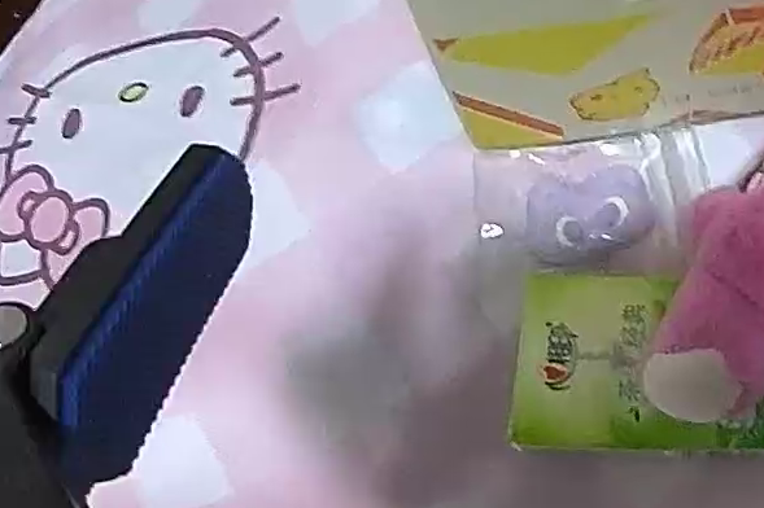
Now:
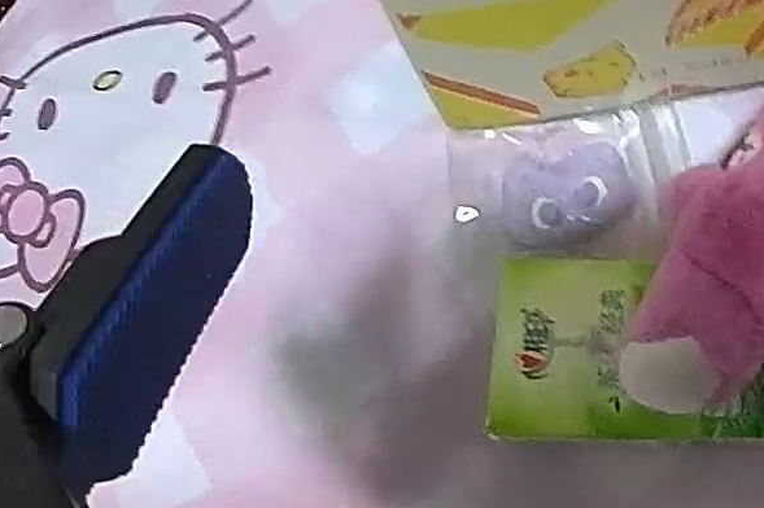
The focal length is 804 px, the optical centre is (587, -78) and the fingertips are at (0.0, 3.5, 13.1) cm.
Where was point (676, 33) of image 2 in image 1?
[700, 60]
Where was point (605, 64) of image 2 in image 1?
[629, 88]
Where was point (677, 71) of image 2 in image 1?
[700, 97]
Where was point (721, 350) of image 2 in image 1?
[742, 362]
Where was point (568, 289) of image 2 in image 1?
[591, 304]
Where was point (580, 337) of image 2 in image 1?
[602, 351]
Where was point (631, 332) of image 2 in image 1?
[655, 344]
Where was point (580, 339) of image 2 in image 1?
[602, 353]
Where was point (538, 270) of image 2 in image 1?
[562, 285]
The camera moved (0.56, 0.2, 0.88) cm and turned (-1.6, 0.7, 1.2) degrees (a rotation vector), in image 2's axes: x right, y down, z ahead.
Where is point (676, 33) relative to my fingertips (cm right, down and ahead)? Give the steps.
Same point in image 1: (700, 60)
Lens distortion: small
Corrected for the turn = (700, 60) rotated by (1.6, -0.7, -1.2) degrees = (692, 35)
Shift in x = 692 − 676 = 16 px
Pixels from centre = 692 − 587 = 105 px
Depth = (focal length × move right − pixels from centre × move ahead) ÷ shift = (804 × 0.56 − 105 × 0.88) ÷ 16 = (450.24 − 92.4) ÷ 16 = 357.84 ÷ 16 = 22.4 cm
Right of the camera = (x − centre x) × depth ÷ focal length = (676 − 587) × 22.4 ÷ 804 = 2.5 cm
Down from the camera = (y − centre y) × depth ÷ focal length = (33 − (-78)) × 22.4 ÷ 804 = 3.1 cm
Offset = (right, down, depth) − fingertips = (2.5, 3.1, 22.4) − (0.0, 3.5, 13.1) = (2.5, -0.4, 9.3) cm
Between the fingers? no
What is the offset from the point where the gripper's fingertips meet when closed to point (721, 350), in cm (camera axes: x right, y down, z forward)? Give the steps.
Same point in image 1: (742, 362)
Lens distortion: too large to triangulate
Depth by eye ≈ 14.1 cm
Right of the camera ≈ 2.7 cm
Down from the camera ≈ 8.5 cm
Offset = (right, down, depth) − fingertips = (2.7, 8.5, 14.1) − (0.0, 3.5, 13.1) = (2.7, 5.0, 1.0) cm
Between the fingers? no
